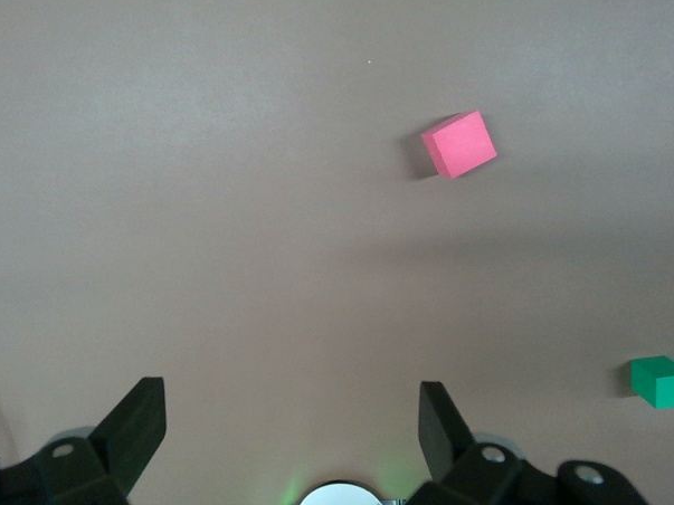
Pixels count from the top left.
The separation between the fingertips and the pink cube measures 42 centimetres.
